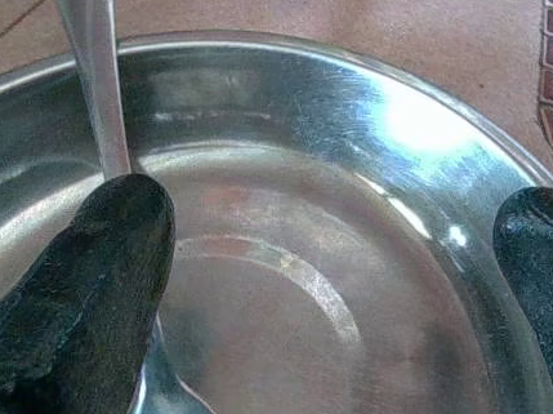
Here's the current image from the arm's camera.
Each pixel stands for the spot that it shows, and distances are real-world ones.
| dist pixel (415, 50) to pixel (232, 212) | 0.089m |
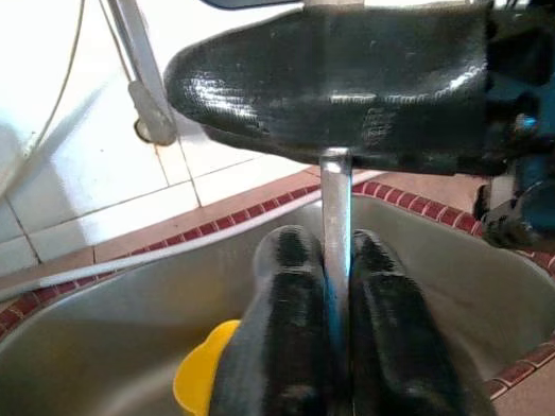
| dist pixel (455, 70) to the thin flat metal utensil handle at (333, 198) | 0.032m |
